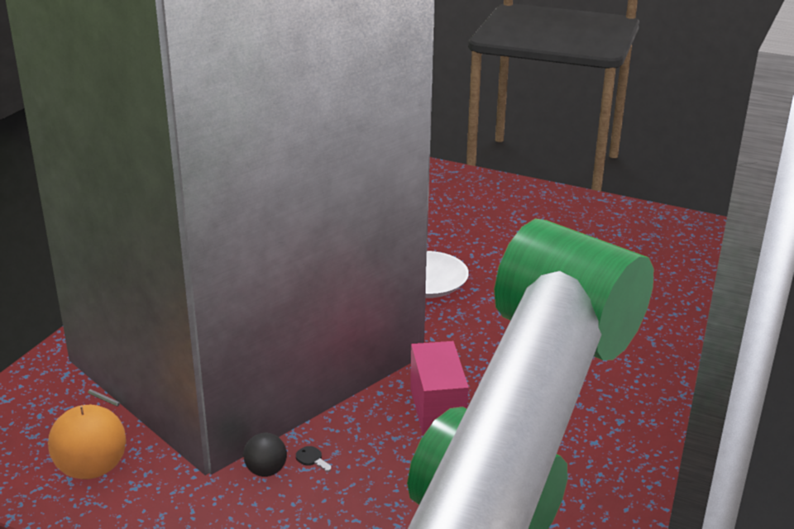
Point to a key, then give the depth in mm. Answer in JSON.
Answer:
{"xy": [311, 458], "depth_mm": 1110}

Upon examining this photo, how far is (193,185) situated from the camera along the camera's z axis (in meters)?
0.933

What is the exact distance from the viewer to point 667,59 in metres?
4.268

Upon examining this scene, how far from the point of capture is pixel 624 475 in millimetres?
1097

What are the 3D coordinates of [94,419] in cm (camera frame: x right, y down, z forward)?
(-30.0, 15.4, 105.9)

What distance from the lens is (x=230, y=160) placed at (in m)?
0.953

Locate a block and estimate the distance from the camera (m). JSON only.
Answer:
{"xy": [437, 381], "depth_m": 1.132}

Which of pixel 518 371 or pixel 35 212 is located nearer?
pixel 518 371

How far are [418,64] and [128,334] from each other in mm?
409

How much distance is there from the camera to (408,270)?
1.195 m

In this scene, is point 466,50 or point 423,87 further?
point 466,50

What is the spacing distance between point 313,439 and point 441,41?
348.4 cm

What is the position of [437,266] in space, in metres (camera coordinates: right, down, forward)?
(0.054, 0.003, 1.442)

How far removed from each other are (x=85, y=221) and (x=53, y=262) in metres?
0.128

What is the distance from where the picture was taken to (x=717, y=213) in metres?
3.117

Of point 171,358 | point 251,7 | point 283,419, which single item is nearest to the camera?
point 251,7

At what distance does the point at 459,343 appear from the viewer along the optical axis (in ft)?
4.269

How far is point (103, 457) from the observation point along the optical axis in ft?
3.455

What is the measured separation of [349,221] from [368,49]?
0.179 meters
